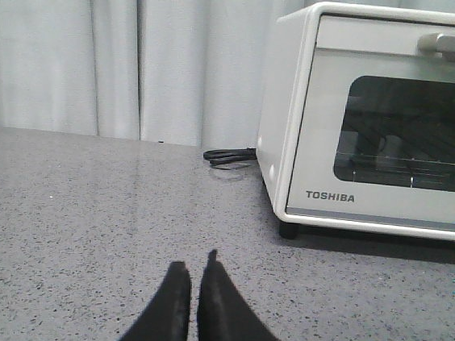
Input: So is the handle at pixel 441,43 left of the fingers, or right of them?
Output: right
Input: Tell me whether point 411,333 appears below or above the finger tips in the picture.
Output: below
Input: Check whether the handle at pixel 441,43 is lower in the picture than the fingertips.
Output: no
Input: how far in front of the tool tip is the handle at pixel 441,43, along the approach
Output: 20.0 cm
